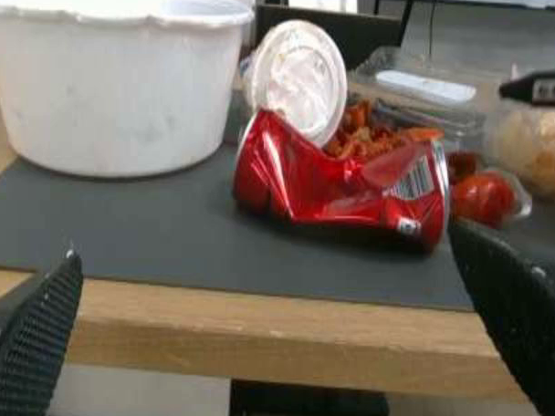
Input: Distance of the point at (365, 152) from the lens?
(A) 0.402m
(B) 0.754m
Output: A
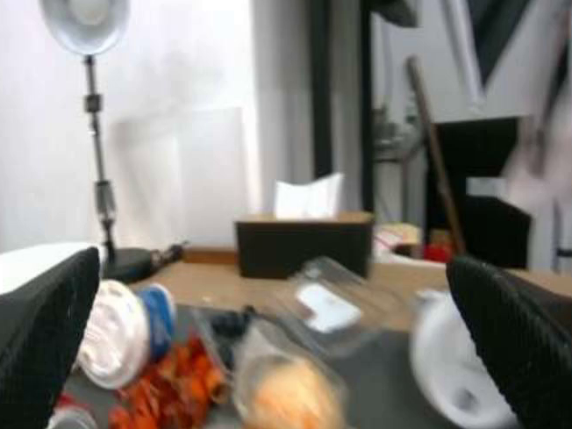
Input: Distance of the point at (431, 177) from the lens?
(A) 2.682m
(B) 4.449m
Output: A
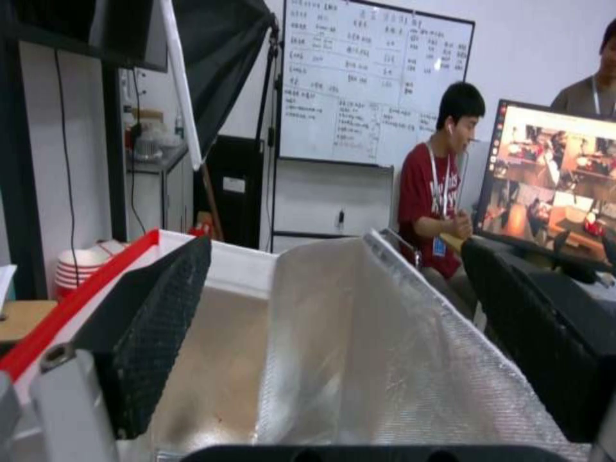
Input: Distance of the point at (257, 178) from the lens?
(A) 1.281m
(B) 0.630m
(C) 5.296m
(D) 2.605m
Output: D
